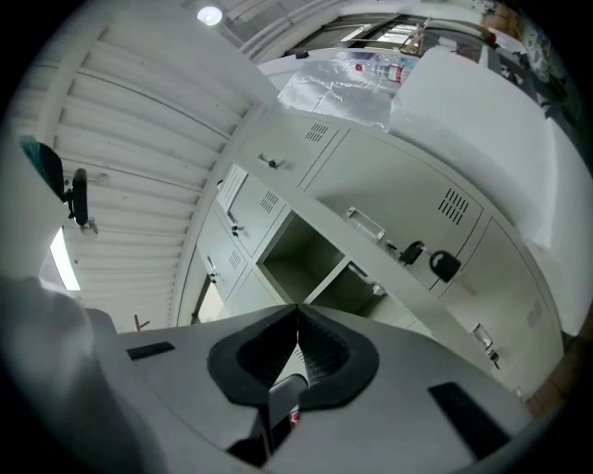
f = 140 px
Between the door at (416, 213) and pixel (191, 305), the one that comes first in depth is the door at (416, 213).
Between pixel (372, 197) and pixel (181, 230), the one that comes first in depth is pixel (372, 197).
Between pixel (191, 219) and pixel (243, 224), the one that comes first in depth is pixel (243, 224).
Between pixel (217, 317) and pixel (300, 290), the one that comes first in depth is pixel (300, 290).
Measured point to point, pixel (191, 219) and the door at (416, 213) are 2189 mm apart.
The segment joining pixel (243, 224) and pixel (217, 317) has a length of 2305 mm.
